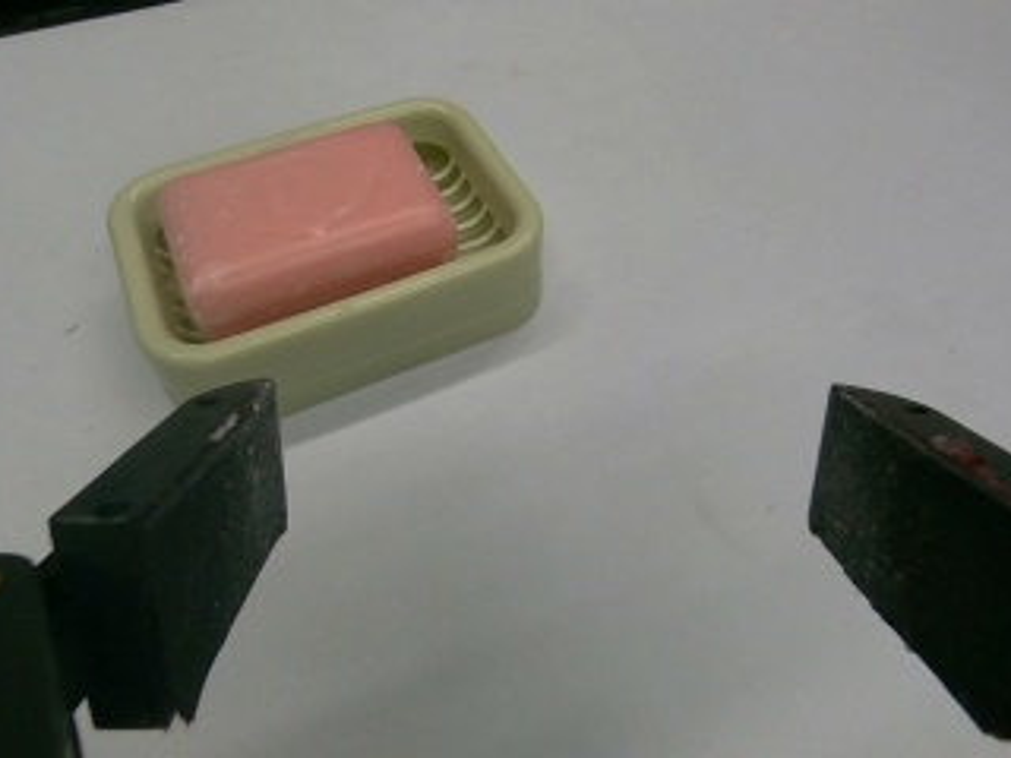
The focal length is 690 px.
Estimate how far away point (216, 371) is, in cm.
18.1
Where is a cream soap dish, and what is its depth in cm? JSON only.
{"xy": [513, 251], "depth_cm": 20.0}
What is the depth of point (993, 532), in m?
0.07
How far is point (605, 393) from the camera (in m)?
0.21
